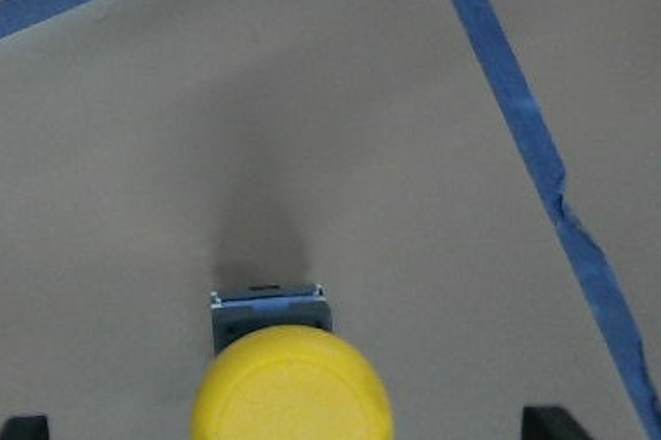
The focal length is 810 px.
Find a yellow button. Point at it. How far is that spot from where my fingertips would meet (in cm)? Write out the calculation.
Where the fingertips would meet: at (280, 433), depth: about 16.0 cm
Yellow button: at (293, 411), depth: about 15.0 cm
Ahead = object depth - fingertip depth = 15.0 - 16.0 = -1.0 cm
Right of the fingertips: about 0.2 cm
Down from the fingertips: about -0.8 cm
Straight-line distance = sqrt(ahead^2 + right^2 + down^2) = sqrt((-1.0)^2 + 0.2^2 + (-0.8)^2) = 1.3 cm
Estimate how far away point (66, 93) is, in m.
0.232
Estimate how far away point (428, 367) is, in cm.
22.9
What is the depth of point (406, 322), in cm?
22.9
